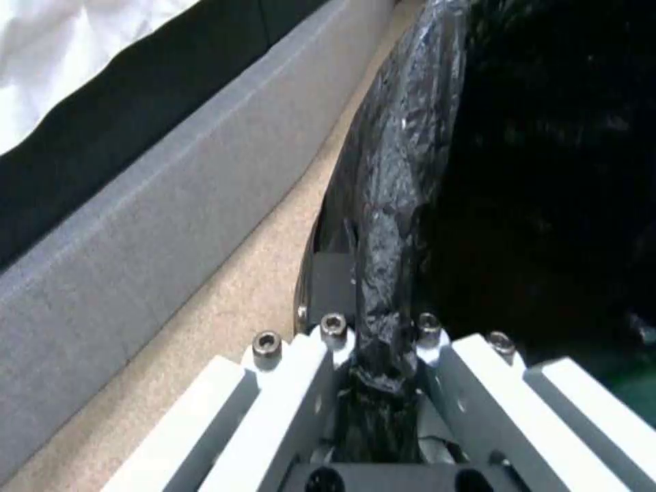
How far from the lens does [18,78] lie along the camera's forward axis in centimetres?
27.6

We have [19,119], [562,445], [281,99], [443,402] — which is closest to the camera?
[562,445]

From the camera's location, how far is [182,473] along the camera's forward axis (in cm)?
6.3

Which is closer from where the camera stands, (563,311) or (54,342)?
(563,311)

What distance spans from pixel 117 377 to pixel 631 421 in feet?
1.769

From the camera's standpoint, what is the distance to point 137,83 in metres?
0.381

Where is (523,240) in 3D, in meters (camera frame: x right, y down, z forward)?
(0.149, -0.003, 0.252)

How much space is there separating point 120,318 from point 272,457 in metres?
0.453

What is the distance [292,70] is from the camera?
560mm

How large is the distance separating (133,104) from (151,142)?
4.2 cm

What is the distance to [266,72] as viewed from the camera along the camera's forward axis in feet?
1.721

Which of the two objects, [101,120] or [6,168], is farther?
[101,120]

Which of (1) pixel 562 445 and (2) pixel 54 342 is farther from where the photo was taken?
(2) pixel 54 342

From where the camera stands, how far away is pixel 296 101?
23.18 inches

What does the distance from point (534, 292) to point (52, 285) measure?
465 mm

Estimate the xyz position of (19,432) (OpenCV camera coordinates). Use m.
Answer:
(-0.361, 0.165, 0.387)

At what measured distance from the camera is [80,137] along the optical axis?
0.349 meters

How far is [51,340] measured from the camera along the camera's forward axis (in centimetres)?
37.5

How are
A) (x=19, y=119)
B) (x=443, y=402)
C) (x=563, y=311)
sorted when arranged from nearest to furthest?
(x=443, y=402) < (x=563, y=311) < (x=19, y=119)

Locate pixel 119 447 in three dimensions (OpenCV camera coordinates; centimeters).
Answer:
(-26.1, 19.1, 41.5)

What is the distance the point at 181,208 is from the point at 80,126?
0.134m

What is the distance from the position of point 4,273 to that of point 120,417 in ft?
0.615

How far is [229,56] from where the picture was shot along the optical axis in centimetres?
48.4
